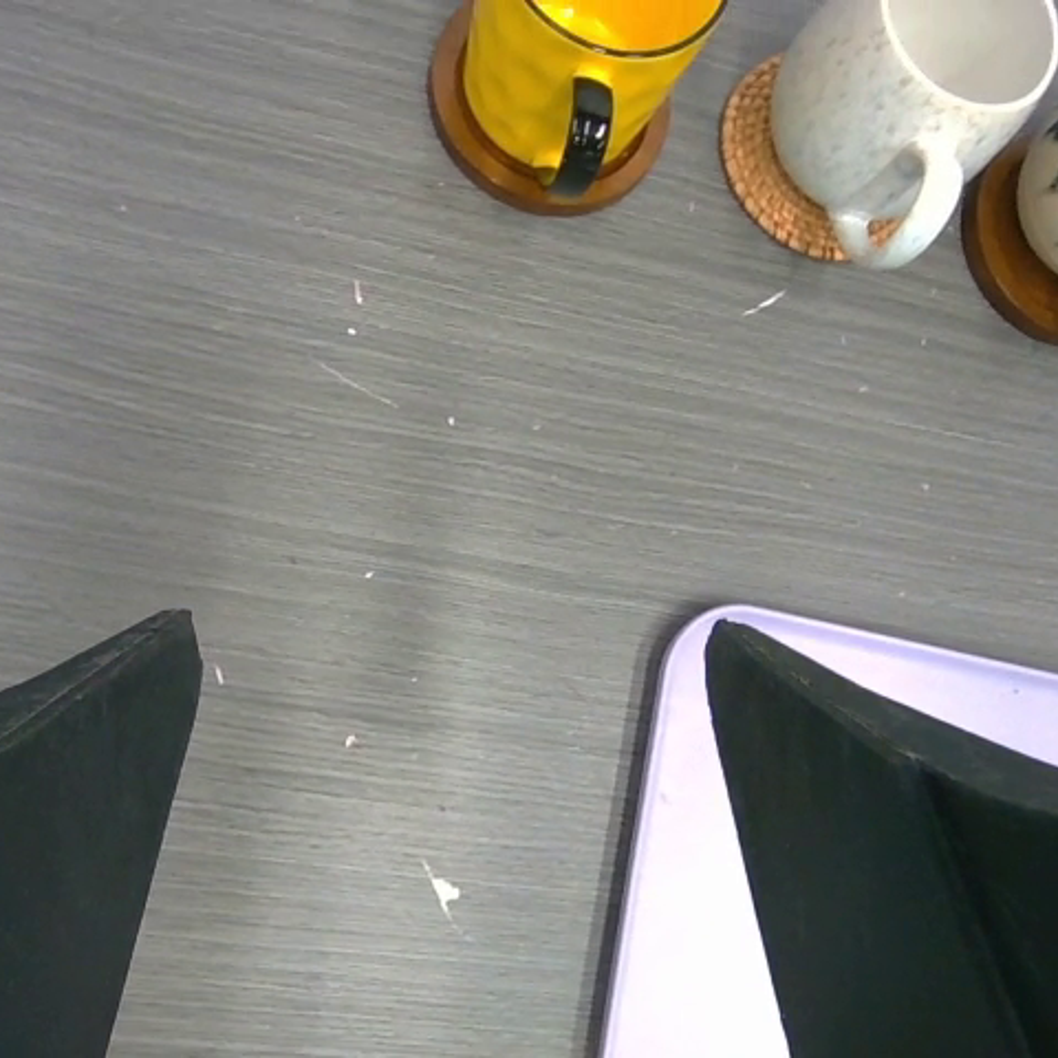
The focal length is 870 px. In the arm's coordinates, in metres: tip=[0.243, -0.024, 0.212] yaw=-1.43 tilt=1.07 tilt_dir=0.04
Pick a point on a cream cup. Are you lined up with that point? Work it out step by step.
Cream cup: at (904, 89)
Where the gripper would land if it went straight down: (360, 662)
Error right in the image ≈ 0.185 m
Error up in the image ≈ 0.210 m
Image right, in the arm's axes = (cos(yaw), sin(yaw)) = (cos(-1.43), sin(-1.43)) = (0.140, -0.990)
Image up, in the arm's axes = (-sin(yaw), cos(yaw)) = (0.990, 0.140)
Move = error right × image right + error up × image up = 0.185 × (0.140, -0.990) + 0.210 × (0.990, 0.140) = (0.234, -0.154) m
New position = tip + move = (0.243, -0.024) + (0.234, -0.154) = (0.477, -0.178) m
Distance to move = √(0.234² + (-0.154)²) = 0.280 m
Lined up (within 0.02 m)? 0.280 ≥ 0.02, so no
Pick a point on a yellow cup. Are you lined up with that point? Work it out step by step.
Yellow cup: at (585, 45)
Where the gripper would land if it went straight down: (360, 662)
Error right in the image ≈ 0.060 m
Error up in the image ≈ 0.205 m
Image right, in the arm's axes = (cos(yaw), sin(yaw)) = (cos(-1.43), sin(-1.43)) = (0.140, -0.990)
Image up, in the arm's axes = (-sin(yaw), cos(yaw)) = (0.990, 0.140)
Move = error right × image right + error up × image up = 0.060 × (0.140, -0.990) + 0.205 × (0.990, 0.140) = (0.211, -0.031) m
New position = tip + move = (0.243, -0.024) + (0.211, -0.031) = (0.454, -0.055) m
Distance to move = √(0.211² + (-0.031)²) = 0.213 m
Lined up (within 0.02 m)? 0.213 ≥ 0.02, so no
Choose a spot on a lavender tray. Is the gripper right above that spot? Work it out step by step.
Lavender tray: at (684, 882)
Where the gripper would land if it went straight down: (360, 662)
Error right in the image ≈ 0.134 m
Error up in the image ≈ -0.087 m
Image right, in the arm's axes = (cos(yaw), sin(yaw)) = (cos(-1.43), sin(-1.43)) = (0.140, -0.990)
Image up, in the arm's axes = (-sin(yaw), cos(yaw)) = (0.990, 0.140)
Move = error right × image right + error up × image up = 0.134 × (0.140, -0.990) + (-0.087) × (0.990, 0.140) = (-0.067, -0.145) m
New position = tip + move = (0.243, -0.024) + (-0.067, -0.145) = (0.176, -0.169) m
Distance to move = √((-0.067)² + (-0.145)²) = 0.160 m
Lined up (within 0.02 m)? 0.160 ≥ 0.02, so no
